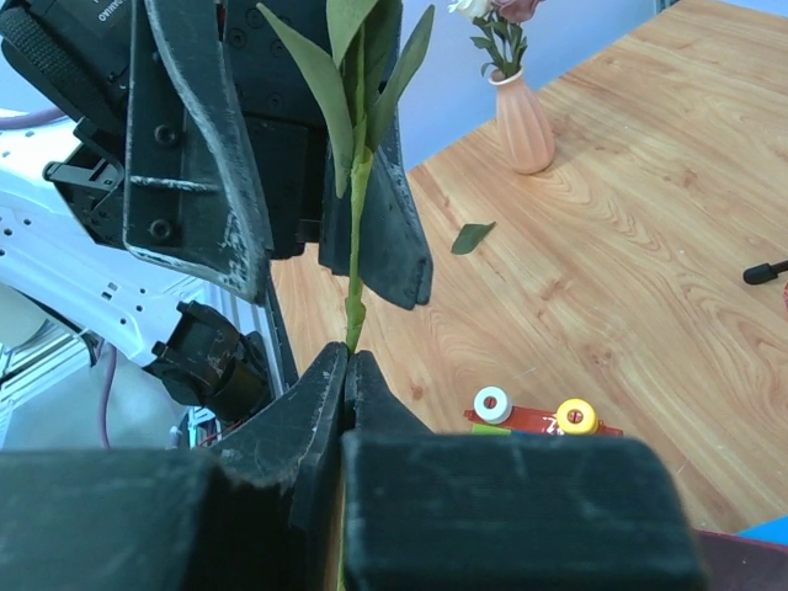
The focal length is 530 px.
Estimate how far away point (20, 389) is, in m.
0.868
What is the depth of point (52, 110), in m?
0.329
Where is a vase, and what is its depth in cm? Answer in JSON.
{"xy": [526, 132], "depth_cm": 59.7}
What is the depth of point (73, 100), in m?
0.238
